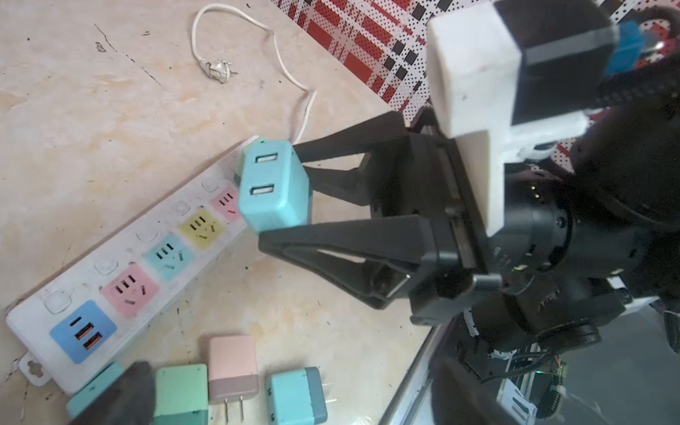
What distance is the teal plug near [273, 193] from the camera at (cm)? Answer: Somewhere near 15.5 centimeters.
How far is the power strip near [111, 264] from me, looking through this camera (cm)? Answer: Looks like 27.5 centimeters.
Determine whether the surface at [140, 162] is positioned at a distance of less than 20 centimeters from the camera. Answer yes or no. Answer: No.
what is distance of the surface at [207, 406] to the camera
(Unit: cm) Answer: The surface at [207, 406] sits about 26.5 centimeters away.
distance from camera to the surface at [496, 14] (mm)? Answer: About 111 millimeters.
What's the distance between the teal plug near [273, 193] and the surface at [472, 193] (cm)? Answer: Best guess: 9.5 centimeters.
